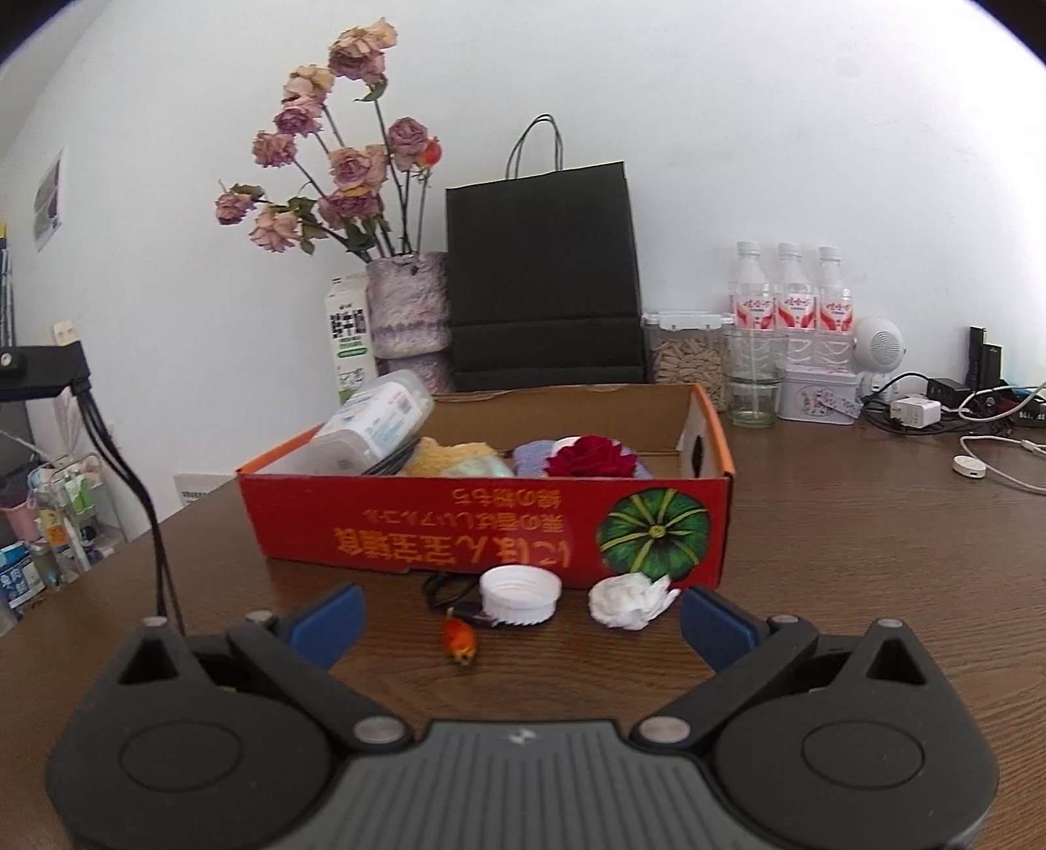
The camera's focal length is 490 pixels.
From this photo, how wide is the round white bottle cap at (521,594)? 4.0 centimeters.
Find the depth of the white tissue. 23.1 centimeters.
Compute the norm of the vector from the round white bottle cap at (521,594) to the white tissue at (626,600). 5.2 centimeters.
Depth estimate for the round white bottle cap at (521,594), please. 23.9 centimeters.
